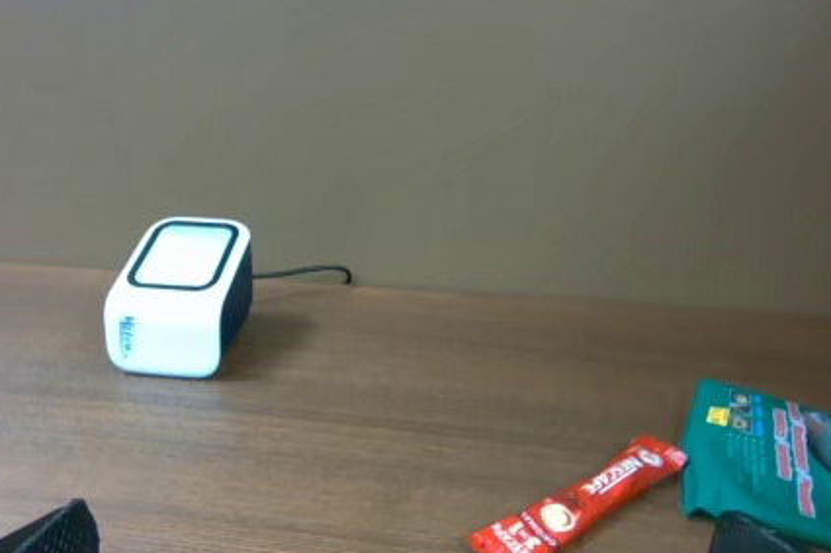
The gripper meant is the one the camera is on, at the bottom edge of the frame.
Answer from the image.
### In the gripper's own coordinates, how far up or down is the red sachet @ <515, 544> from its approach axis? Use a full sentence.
The up/down offset of the red sachet @ <515, 544> from the tool axis, in the gripper frame, is 7.1 in down.

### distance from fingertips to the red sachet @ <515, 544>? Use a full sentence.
The gap from the gripper tips to the red sachet @ <515, 544> is around 10.2 in.

